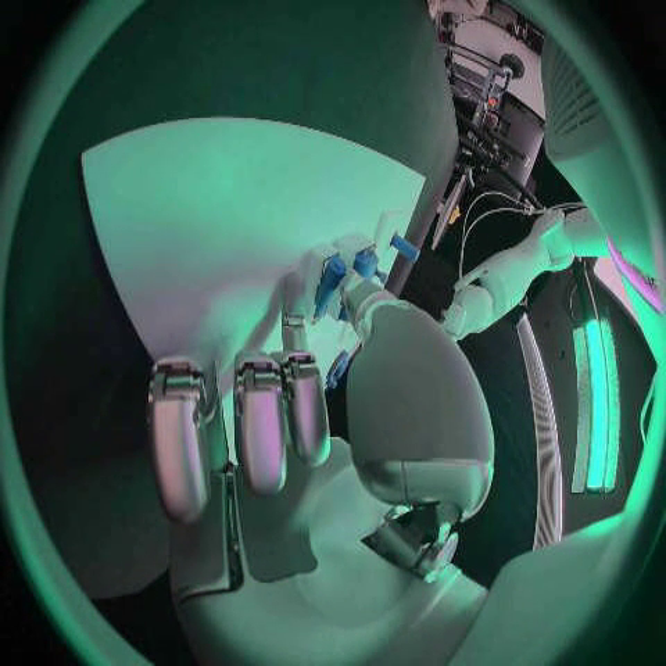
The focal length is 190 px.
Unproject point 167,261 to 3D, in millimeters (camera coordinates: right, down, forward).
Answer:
(-65, -23, 57)

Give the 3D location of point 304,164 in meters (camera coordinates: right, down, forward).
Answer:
(-0.013, -0.074, 0.086)

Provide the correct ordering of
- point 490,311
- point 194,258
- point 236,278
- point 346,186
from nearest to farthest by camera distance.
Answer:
1. point 194,258
2. point 236,278
3. point 346,186
4. point 490,311

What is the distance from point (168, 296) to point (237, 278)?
0.123ft

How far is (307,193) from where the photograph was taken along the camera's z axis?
100 mm

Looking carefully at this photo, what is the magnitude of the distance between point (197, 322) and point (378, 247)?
0.203 m

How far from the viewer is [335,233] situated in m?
0.143

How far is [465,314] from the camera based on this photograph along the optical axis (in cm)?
34.2

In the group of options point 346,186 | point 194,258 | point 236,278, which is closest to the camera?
point 194,258

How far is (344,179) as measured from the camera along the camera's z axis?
0.117 m

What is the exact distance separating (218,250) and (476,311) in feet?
1.497

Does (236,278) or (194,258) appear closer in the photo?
(194,258)

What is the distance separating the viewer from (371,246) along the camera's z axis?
16.2 centimetres

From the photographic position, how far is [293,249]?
0.380 ft

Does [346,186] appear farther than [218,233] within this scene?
Yes

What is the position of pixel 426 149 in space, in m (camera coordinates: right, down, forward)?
(0.147, -0.219, 0.202)

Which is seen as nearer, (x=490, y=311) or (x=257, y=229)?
(x=257, y=229)

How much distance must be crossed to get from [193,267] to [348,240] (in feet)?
0.403

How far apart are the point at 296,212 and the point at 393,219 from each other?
17.4 cm

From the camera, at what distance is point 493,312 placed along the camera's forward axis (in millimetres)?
322

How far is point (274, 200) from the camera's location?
0.085m

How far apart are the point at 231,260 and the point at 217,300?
19 mm

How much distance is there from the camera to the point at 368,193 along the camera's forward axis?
0.490 ft
